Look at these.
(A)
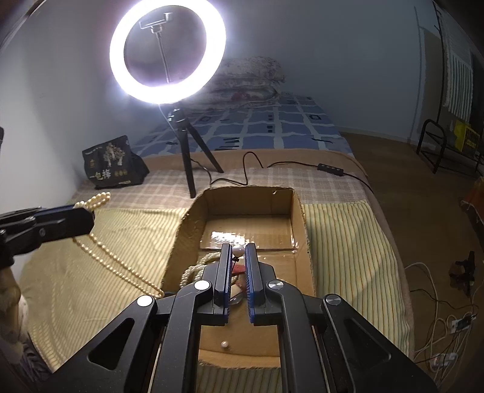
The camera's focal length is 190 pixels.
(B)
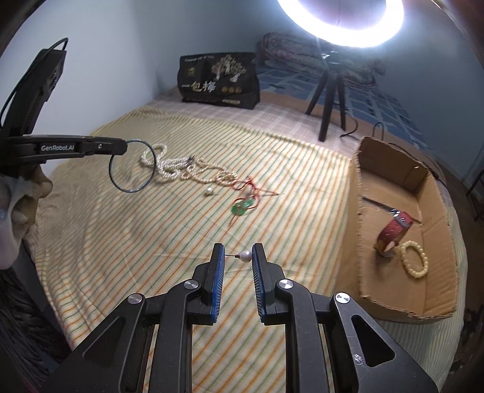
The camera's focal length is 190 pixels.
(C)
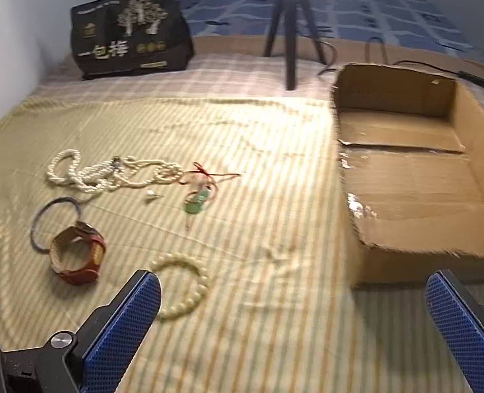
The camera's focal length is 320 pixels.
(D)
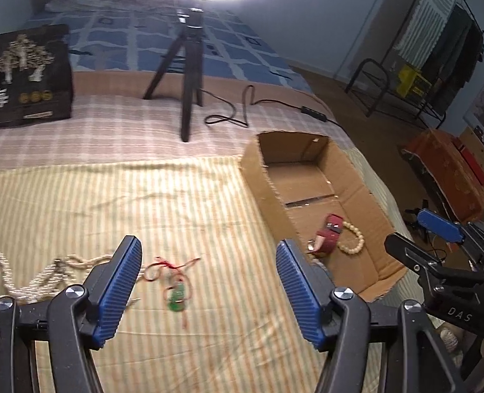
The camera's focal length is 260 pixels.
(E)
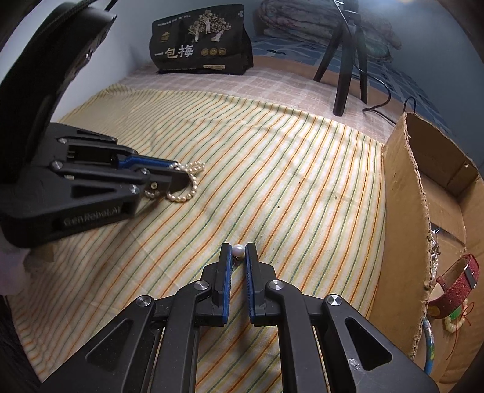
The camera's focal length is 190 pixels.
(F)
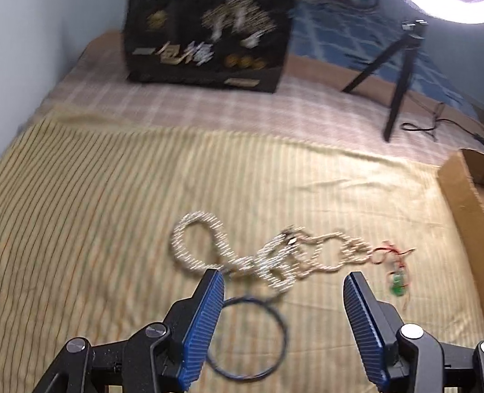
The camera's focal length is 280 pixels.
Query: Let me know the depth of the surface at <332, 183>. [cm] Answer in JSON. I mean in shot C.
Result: {"value_cm": 30.1}
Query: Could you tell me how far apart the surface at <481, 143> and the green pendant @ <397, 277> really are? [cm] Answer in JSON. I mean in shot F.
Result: {"value_cm": 50.6}
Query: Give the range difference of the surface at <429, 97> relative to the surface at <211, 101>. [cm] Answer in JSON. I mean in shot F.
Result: {"value_cm": 16.9}
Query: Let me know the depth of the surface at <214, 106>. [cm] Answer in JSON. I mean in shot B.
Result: {"value_cm": 45.5}
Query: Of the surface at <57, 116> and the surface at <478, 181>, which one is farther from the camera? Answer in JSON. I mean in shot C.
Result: {"value": "surface at <57, 116>"}
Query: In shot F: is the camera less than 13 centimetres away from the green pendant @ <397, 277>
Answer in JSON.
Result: {"value": false}
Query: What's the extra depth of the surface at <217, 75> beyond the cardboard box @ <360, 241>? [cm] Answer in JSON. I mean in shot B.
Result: {"value_cm": 28.0}
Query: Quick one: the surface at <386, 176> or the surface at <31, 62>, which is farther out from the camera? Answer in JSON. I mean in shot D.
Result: {"value": "surface at <386, 176>"}
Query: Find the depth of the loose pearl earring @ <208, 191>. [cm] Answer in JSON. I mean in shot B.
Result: {"value_cm": 25.1}
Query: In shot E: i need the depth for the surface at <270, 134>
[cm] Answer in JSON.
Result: {"value_cm": 18.9}
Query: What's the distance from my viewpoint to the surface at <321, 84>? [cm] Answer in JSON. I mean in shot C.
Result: {"value_cm": 44.3}
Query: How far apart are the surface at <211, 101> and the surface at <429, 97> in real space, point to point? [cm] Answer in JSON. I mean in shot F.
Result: {"value_cm": 53.3}
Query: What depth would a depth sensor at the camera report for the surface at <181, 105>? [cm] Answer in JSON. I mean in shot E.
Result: {"value_cm": 23.5}
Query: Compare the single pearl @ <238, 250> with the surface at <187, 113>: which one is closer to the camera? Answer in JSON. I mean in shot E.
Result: {"value": "single pearl @ <238, 250>"}
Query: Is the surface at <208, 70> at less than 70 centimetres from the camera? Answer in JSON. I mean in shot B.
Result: {"value": true}
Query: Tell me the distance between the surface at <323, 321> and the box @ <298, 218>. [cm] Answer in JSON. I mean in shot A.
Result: {"value_cm": 21.7}
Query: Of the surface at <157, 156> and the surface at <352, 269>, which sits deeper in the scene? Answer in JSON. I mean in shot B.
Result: {"value": "surface at <157, 156>"}
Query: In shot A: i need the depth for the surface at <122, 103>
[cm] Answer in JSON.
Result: {"value_cm": 72.4}
